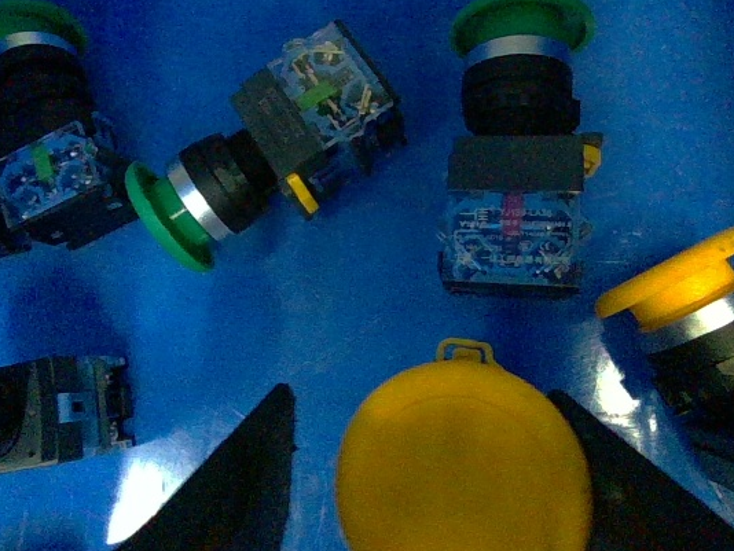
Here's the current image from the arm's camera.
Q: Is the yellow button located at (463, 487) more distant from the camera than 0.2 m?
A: No.
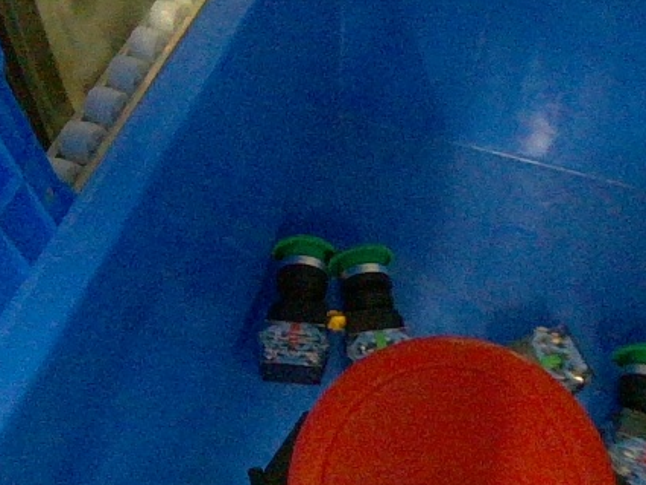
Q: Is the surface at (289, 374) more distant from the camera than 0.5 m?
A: No.
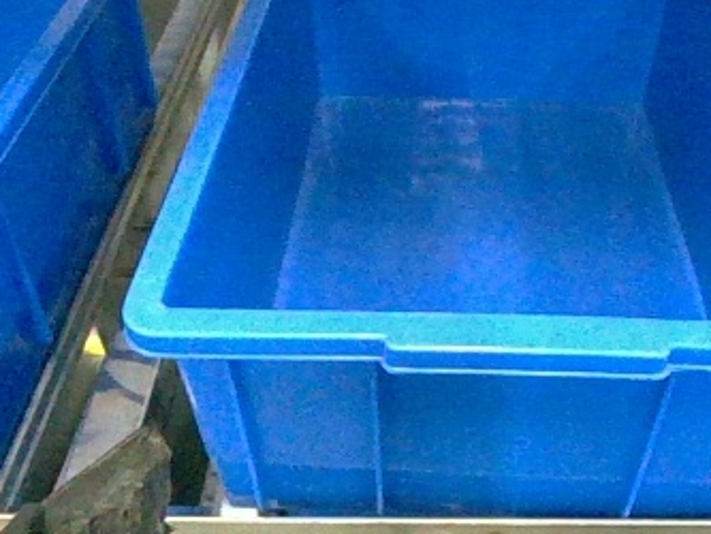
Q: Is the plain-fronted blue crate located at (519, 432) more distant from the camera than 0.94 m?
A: No.
